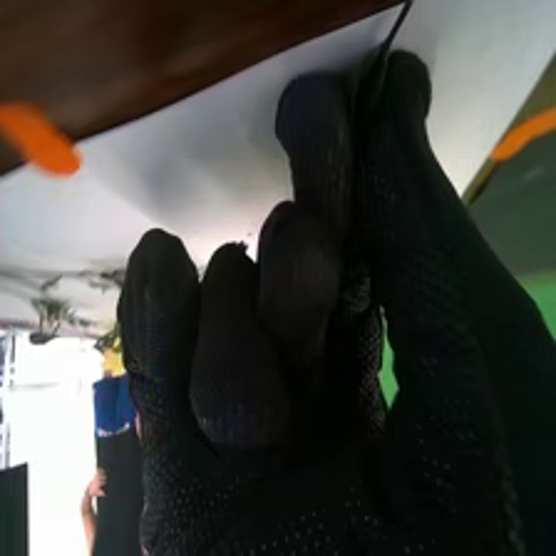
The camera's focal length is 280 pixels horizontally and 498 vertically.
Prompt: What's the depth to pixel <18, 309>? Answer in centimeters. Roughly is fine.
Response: 19 centimeters

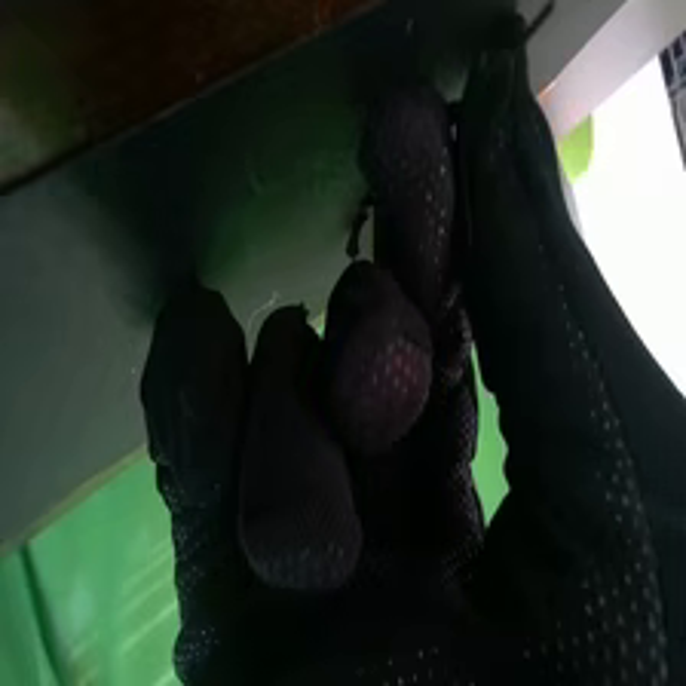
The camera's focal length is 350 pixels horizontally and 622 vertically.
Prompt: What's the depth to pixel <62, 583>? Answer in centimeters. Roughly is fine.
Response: 110 centimeters

